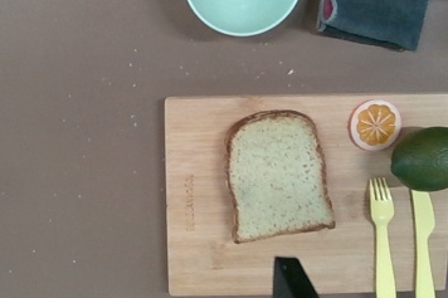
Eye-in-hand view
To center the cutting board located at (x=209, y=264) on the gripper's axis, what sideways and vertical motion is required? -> right: 6.4 cm; down: 19.0 cm
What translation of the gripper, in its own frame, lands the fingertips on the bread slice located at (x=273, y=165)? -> right: 12.9 cm; down: 6.2 cm; forward: 35.5 cm
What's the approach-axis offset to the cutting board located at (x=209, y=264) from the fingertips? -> 38.6 cm
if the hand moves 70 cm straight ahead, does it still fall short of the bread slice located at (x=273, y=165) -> no
